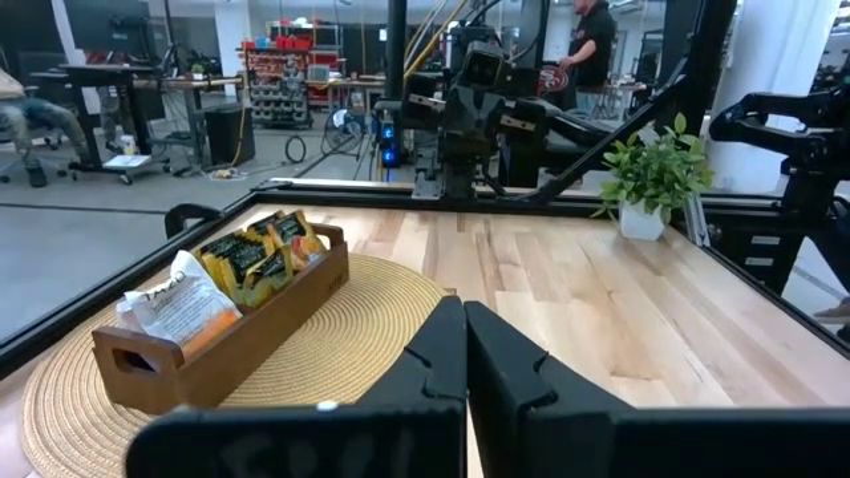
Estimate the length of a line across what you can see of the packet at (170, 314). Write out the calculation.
True span ≈ 5.6 cm
Opposite edges: (147, 333), (213, 280)
Apparent span = √((213 − 147)² + (333 − 280)²) = 85 px
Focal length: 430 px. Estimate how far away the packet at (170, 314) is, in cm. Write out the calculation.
Distance = focal length × true span / apparent span = 430 × 5.6 / 85 = 28.3 cm
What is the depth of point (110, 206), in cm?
248.3
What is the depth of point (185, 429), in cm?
3.5
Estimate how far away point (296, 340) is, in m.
0.356
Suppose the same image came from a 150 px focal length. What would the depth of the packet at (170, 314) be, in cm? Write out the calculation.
Distance = focal length × true span / apparent span = 150 × 5.6 / 85 = 9.9 cm
